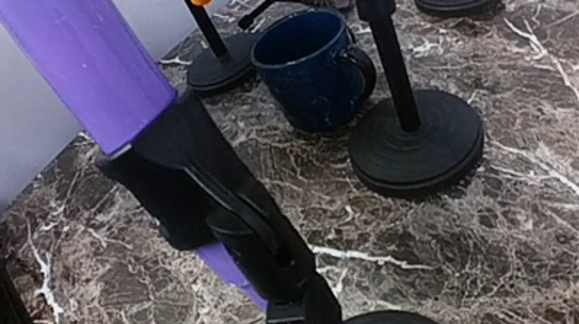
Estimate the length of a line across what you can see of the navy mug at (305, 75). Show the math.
Real size ≈ 8.3 cm
Endpoints: (274, 96), (354, 45)
Apparent size = √((354 - 274)² + (96 - 45)²) = 95 px
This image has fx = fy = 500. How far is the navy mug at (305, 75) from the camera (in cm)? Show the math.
Depth = focal length × real size / apparent size = 500 × 8.3 / 95 = 43.7 cm
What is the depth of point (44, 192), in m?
0.578
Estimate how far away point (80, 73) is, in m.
0.135
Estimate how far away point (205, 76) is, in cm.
58.3
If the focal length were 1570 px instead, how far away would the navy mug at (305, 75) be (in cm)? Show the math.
Depth = focal length × real size / apparent size = 1570 × 8.3 / 95 = 137.2 cm
